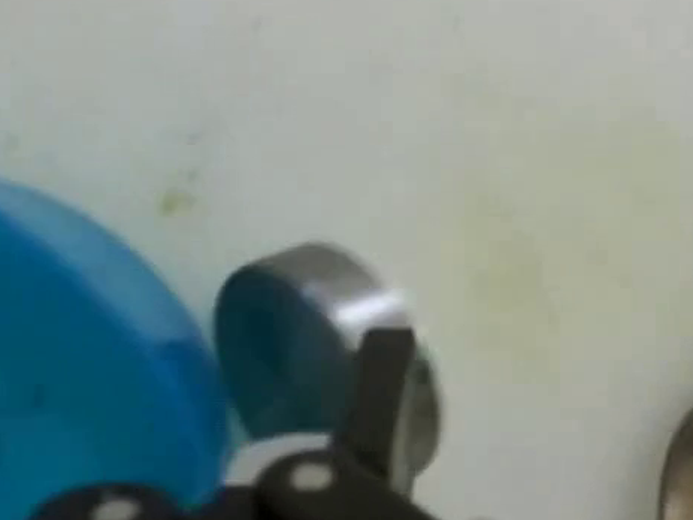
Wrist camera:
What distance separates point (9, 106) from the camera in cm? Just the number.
20.7
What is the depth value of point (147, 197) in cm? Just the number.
20.5
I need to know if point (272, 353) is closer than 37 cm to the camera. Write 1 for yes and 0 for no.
1
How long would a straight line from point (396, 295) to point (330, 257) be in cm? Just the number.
1.4
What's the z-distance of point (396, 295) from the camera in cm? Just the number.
19.8
